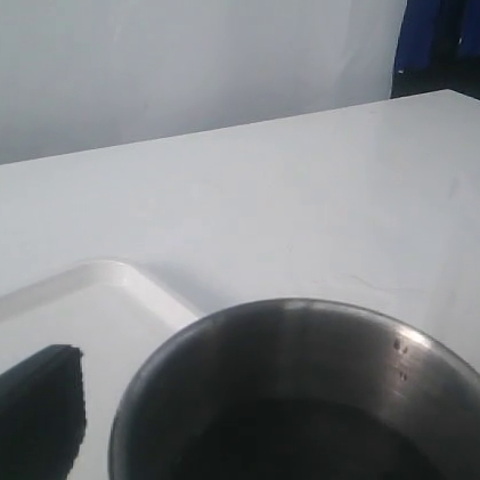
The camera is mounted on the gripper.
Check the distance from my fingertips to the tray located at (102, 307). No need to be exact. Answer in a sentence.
From the end effector fingertips to the tray located at (102, 307) it is 10 inches.
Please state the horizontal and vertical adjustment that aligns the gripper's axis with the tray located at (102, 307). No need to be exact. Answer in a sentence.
The in-plane displacement from the gripper axis to the tray located at (102, 307) amounts to 5 inches left and 4 inches down.
